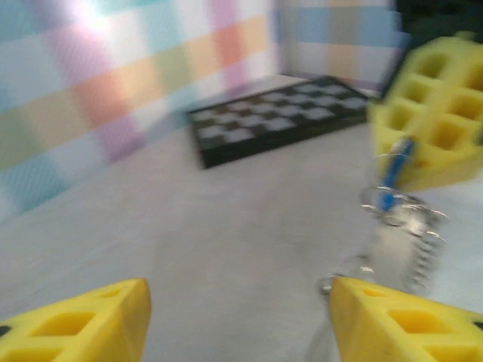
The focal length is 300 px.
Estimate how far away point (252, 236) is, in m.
0.400
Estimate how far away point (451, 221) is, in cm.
36.9
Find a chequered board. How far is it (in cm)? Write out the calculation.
Location: (235, 130)
Endpoints: (195, 140), (361, 94)
Apparent size = sqrt((361 - 195)**2 + (140 - 94)**2) = 172 px
Physical size ~ 34.6 cm
Distance from the camera = focal length * physical size / apparent size = 300 * 34.6 / 172 = 60.3 cm
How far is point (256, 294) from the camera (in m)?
0.332
